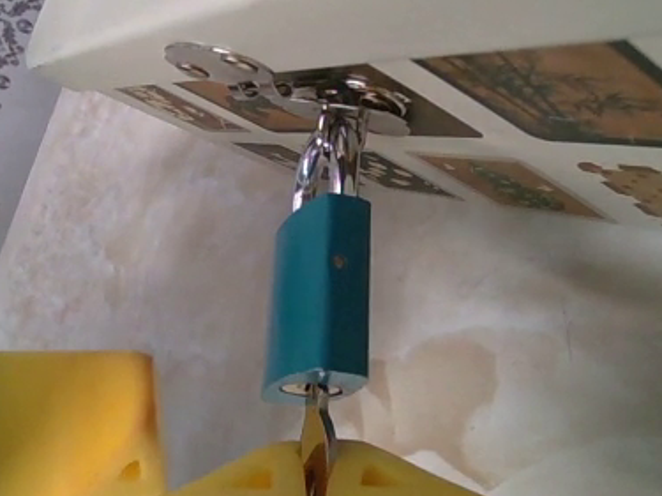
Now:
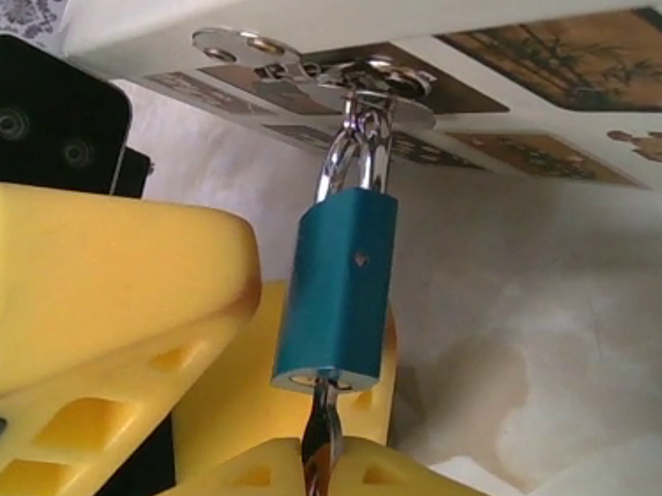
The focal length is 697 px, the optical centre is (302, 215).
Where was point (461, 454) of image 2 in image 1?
[425, 448]
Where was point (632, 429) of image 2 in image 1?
[597, 430]
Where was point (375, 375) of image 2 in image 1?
moved
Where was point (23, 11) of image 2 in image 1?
out of view
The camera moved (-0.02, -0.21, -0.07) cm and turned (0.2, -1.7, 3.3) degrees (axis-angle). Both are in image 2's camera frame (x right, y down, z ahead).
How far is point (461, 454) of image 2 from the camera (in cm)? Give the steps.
Match in image 1: (425, 448)
Lens distortion: small
Corrected for the turn = (425, 448) rotated by (-0.2, 1.7, -3.3) degrees = (460, 444)
Parallax in y = 444 - 454 = -10 px
Pixels from centre = 444 - 215 = 229 px
Depth = (focal length × move down - pixels from centre × move ahead) / parallax = (697 × (-0.21) - 229 × (-0.07)) / (-10) = (-146.37 - (-16.03)) / (-10) = -130.34 / (-10) = 13.0 cm
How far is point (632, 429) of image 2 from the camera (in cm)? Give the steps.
Match in image 1: (597, 430)
Lens distortion: small
Corrected for the turn = (597, 430) rotated by (-0.2, 1.7, -3.3) degrees = (634, 417)
Parallax in y = 417 - 429 = -12 px
Pixels from centre = 417 - 215 = 202 px
Depth = (focal length × move down - pixels from centre × move ahead) / parallax = (697 × (-0.21) - 202 × (-0.07)) / (-12) = (-146.37 - (-14.14)) / (-12) = -132.23 / (-12) = 11.0 cm
